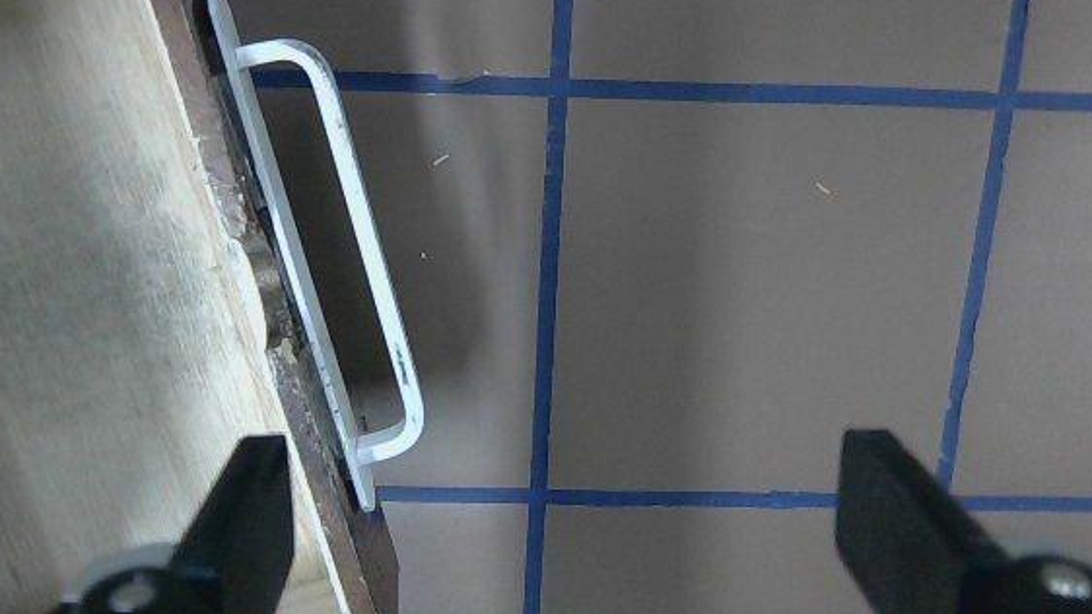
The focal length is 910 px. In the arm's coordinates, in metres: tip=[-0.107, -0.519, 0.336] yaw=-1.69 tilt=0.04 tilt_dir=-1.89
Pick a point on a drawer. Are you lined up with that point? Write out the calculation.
Drawer: pixel (78, 321)
Going straight down, the gripper lands at: (506, 172)
Offset right in the picture ≈ -0.181 m
Offset up in the picture ≈ -0.040 m
Picture right, in the arm's axes = (cos(yaw), sin(yaw)) = (cos(-1.69), sin(-1.69)) = (-0.119, -0.993)
Picture up, in the arm's axes = (-sin(yaw), cos(yaw)) = (0.993, -0.119)
Move = offset right × picture right + offset up × picture up = -0.181 × (-0.119, -0.993) + (-0.040) × (0.993, -0.119) = (-0.018, 0.184) m
Target = tip + move = (-0.107, -0.519) + (-0.018, 0.184) = (-0.125, -0.335) m
Distance to move = √((-0.018)² + 0.184²) = 0.185 m
Lined up (within 0.02 m)? 0.185 ≥ 0.02, so no
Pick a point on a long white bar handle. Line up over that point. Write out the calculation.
Long white bar handle: pixel (375, 447)
Going straight down, the gripper lands at: (506, 172)
Offset right in the picture ≈ -0.056 m
Offset up in the picture ≈ -0.081 m
Picture right, in the arm's axes = (cos(yaw), sin(yaw)) = (cos(-1.69), sin(-1.69)) = (-0.119, -0.993)
Picture up, in the arm's axes = (-sin(yaw), cos(yaw)) = (0.993, -0.119)
Move = offset right × picture right + offset up × picture up = -0.056 × (-0.119, -0.993) + (-0.081) × (0.993, -0.119) = (-0.074, 0.065) m
Target = tip + move = (-0.107, -0.519) + (-0.074, 0.065) = (-0.181, -0.454) m
Distance to move = √((-0.074)² + 0.065²) = 0.098 m
Already lined up (within 0.02 m)? 0.098 ≥ 0.02, so no
